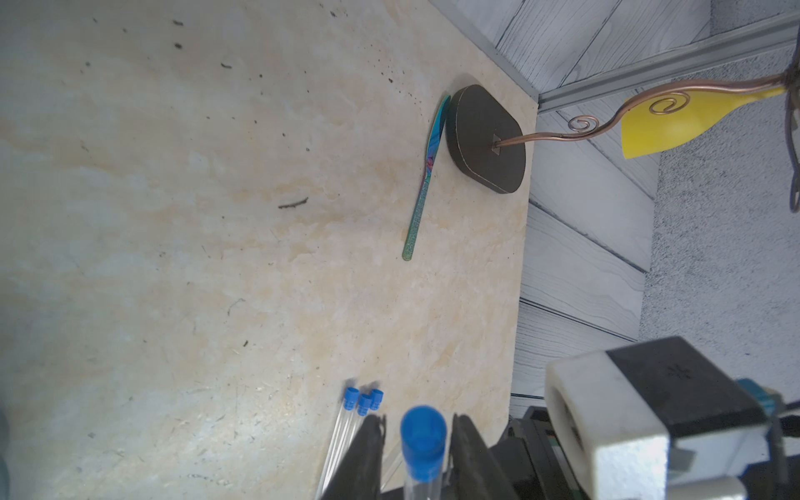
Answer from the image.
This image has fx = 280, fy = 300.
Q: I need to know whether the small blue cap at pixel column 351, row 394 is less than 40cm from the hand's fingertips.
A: Yes.
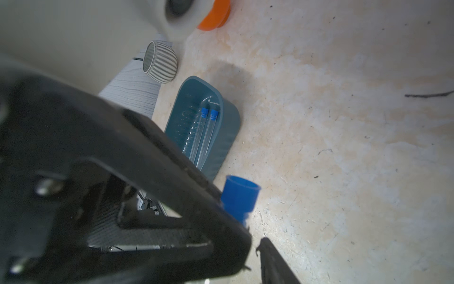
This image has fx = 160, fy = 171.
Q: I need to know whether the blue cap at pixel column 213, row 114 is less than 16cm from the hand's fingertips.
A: No.
